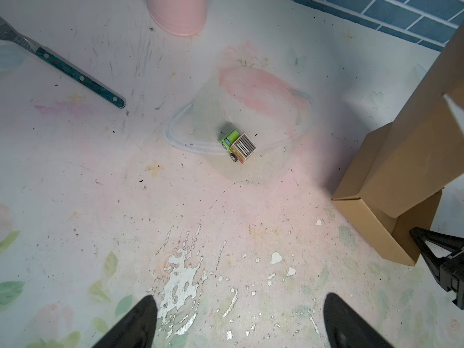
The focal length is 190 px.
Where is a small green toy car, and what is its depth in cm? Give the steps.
Position in the image: (237, 144)
Opposite edges: (229, 133), (247, 157)
Size in the image = sqrt((247 - 229)^2 + (157 - 133)^2) = 30 px
Physical size: about 4.5 cm
Depth = focal length * physical size / size in the image = 190 * 4.5 / 30 = 28.5 cm
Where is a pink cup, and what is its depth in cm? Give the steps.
Position in the image: (181, 16)
Opposite edges: (152, 18), (206, 18)
Size in the image = 206 - 152 = 54 px
Physical size: about 8.2 cm
Depth = focal length * physical size / size in the image = 190 * 8.2 / 54 = 28.9 cm
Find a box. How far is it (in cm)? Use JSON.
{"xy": [384, 231], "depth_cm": 30.6}
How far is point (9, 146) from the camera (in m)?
0.248
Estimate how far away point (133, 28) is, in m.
0.302
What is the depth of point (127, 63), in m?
0.295
